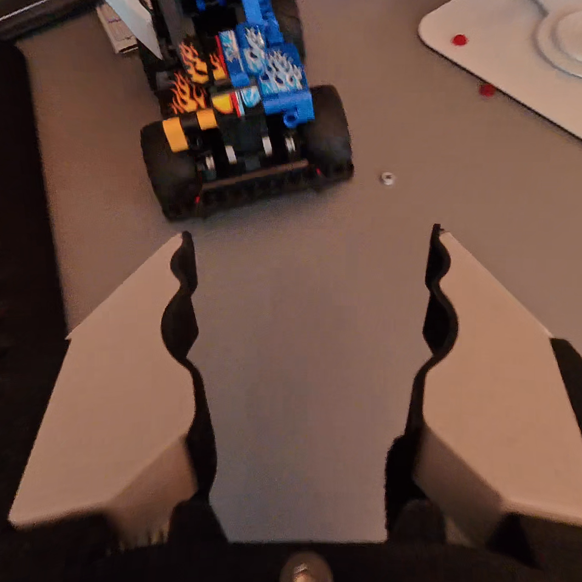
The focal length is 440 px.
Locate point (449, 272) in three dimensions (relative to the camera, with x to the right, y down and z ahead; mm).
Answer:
(40, -5, 107)

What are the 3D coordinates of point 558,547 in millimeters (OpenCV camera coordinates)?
(35, 32, 56)

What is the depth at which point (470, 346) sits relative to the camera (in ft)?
0.28

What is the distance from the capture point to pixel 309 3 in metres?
0.37

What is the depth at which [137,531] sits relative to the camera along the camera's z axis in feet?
0.22

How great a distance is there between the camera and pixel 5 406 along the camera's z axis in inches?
3.04

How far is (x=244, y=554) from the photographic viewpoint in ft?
0.17

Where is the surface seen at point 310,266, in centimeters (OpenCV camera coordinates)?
(1.3, -1.5, 25.6)

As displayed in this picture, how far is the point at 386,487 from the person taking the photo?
0.20 m

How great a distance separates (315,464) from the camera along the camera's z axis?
0.681 ft

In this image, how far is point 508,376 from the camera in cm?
7.9

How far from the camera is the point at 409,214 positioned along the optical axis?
26.5cm
